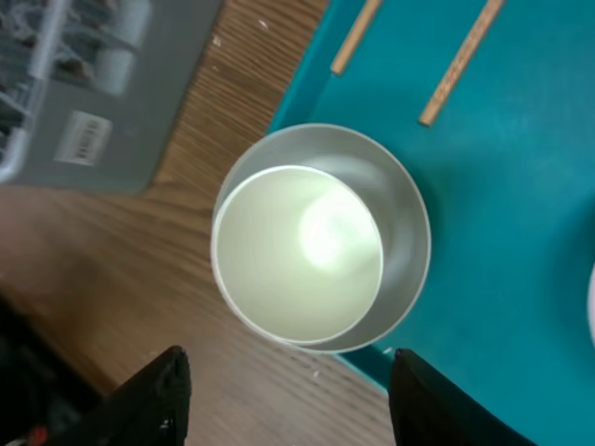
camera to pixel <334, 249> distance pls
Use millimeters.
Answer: Somewhere near 242 mm.
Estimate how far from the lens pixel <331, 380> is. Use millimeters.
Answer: 267 mm from the camera.
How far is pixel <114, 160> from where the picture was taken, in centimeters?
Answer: I'd say 27.0 cm.
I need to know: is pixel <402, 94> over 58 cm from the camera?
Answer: Nope
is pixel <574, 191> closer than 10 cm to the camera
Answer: Nope
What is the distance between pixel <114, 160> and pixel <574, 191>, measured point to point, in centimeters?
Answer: Somewhere around 27.5 cm.
